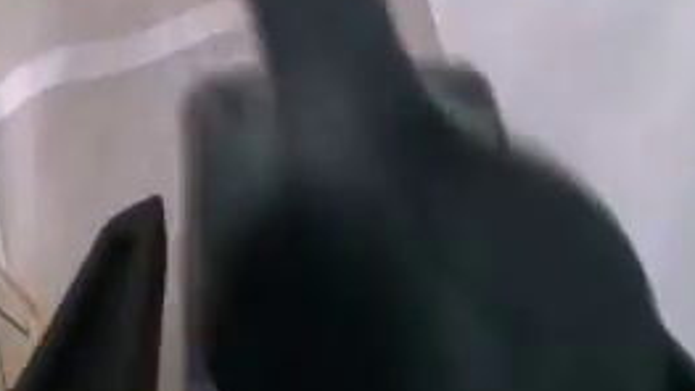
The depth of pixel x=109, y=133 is 18.2 centimetres.
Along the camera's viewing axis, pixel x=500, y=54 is 18.0 centimetres out.
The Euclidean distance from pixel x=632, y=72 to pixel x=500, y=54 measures 2.8 centimetres.
